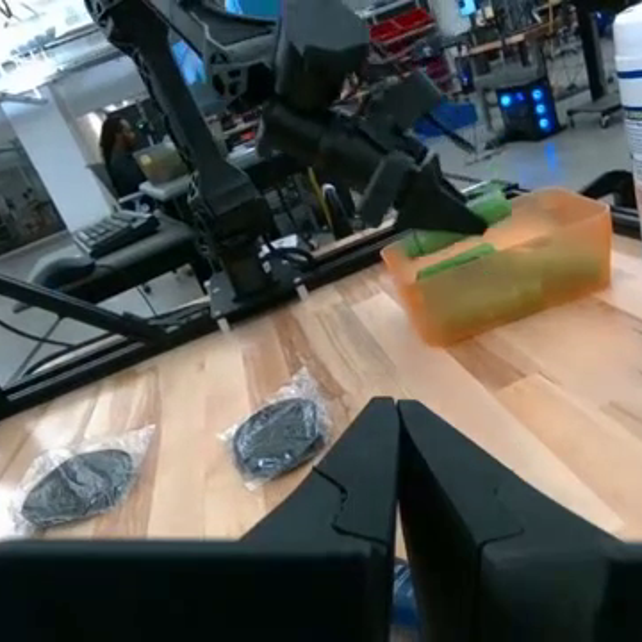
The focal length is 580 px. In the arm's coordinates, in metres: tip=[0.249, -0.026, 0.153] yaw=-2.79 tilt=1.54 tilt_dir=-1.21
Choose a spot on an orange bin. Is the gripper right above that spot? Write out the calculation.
Orange bin: at (544, 268)
Where the gripper would land: below the image
Offset right in the image ≈ 0.121 m
Offset up in the image ≈ 0.369 m
Image right, in the arm's axes = (cos(yaw), sin(yaw)) = (cos(-2.79), sin(-2.79)) = (-0.939, -0.344)
Image up, in the arm's axes = (-sin(yaw), cos(yaw)) = (0.344, -0.939)
Move = offset right * image right + offset up * image up = 0.121 * (-0.939, -0.344) + 0.369 * (0.344, -0.939) = (0.013, -0.388) m
New position = tip + move = (0.249, -0.026) + (0.013, -0.388) = (0.262, -0.414) m
Distance to move = sqrt(0.013^2 + (-0.388)^2) = 0.388 m
Lined up (within 0.02 m)? 0.388 >= 0.02, so no
